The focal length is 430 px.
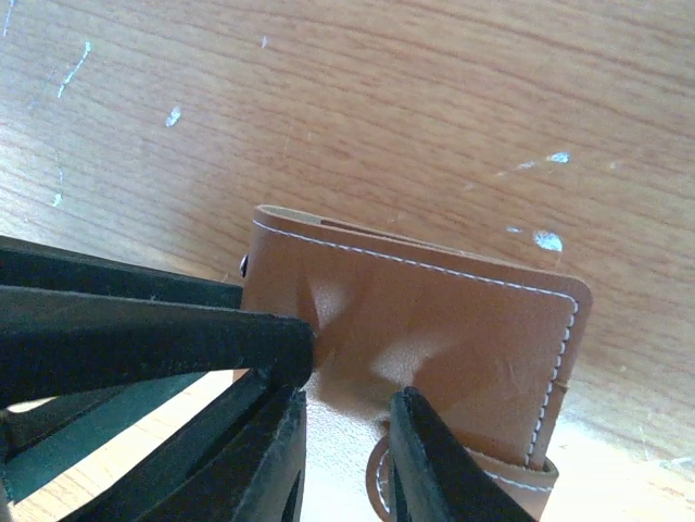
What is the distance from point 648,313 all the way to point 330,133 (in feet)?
0.27

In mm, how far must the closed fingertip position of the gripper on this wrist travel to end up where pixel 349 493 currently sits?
31

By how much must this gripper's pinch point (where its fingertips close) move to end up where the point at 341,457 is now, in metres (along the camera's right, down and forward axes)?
(-0.003, 0.017, 0.011)

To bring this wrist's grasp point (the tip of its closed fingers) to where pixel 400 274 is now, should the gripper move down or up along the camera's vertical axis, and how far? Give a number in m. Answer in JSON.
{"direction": "up", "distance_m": 0.029}

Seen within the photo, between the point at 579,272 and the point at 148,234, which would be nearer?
the point at 579,272

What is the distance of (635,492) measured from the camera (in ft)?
0.33

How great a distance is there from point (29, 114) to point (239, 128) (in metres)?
0.08

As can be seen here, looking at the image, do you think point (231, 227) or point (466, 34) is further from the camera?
point (231, 227)

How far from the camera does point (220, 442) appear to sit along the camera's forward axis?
0.271ft

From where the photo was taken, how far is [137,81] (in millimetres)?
120

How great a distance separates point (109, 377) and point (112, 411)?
51 mm

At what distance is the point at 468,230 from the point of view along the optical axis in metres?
0.10

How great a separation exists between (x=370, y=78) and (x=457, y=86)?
0.066 feet

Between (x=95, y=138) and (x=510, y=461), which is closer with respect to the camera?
(x=510, y=461)

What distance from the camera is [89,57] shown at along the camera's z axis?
0.12 meters

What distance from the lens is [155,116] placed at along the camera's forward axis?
0.12 metres

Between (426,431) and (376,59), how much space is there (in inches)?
3.15

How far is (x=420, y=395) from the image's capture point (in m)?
0.09

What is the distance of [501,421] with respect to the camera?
3.52 inches

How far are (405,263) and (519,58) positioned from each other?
0.05 m

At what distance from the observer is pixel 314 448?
0.11m

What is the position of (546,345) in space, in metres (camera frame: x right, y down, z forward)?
(0.040, 0.017, 0.085)

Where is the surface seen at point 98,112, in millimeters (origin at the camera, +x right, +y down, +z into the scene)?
(-75, -44, 126)

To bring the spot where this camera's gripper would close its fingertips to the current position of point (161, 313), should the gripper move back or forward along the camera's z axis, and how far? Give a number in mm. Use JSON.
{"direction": "back", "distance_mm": 26}

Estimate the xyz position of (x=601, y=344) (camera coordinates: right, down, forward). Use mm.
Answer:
(57, 19, 95)
